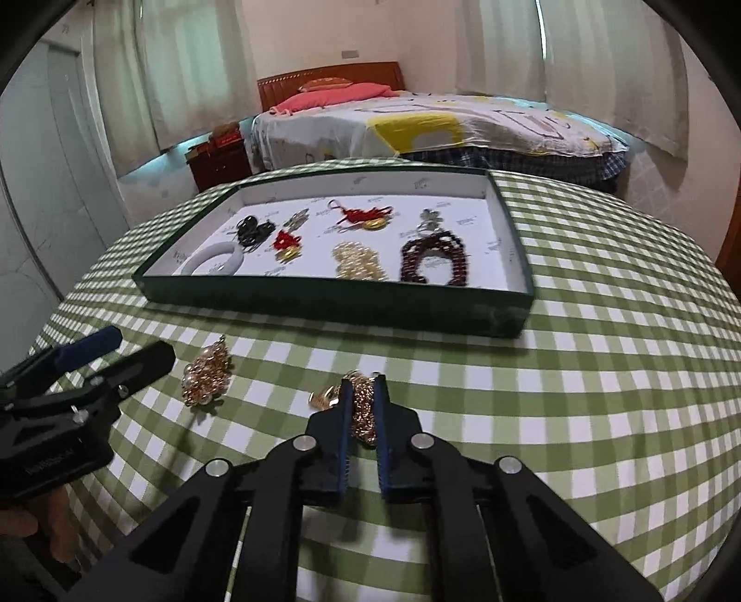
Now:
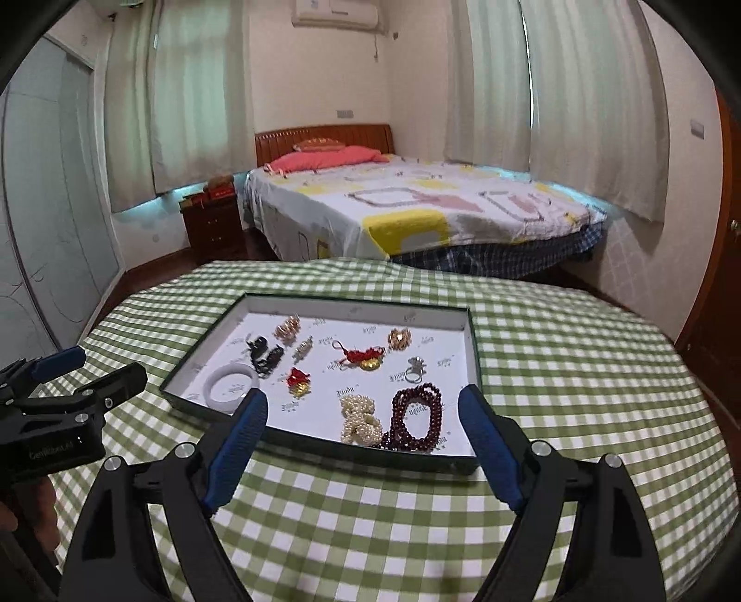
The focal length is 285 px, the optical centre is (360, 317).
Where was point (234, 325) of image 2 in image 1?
[226, 217]
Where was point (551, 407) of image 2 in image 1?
[601, 275]
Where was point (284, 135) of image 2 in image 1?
[287, 79]
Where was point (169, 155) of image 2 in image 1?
[170, 112]
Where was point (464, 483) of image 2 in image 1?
[508, 350]
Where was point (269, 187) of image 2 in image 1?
[275, 124]
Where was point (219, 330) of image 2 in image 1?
[208, 220]
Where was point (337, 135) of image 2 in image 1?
[344, 74]
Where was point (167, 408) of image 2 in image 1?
[144, 303]
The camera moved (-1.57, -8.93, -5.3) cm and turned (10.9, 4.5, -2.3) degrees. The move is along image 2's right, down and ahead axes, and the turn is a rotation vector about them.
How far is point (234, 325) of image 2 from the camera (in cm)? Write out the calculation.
Match in image 1: (226, 217)
Lens distortion: too large to triangulate
Depth by eye ~ 39.0 cm
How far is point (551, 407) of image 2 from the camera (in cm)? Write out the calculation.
Match in image 1: (601, 275)
Lens distortion: too large to triangulate
Depth by eye ~ 24.4 cm
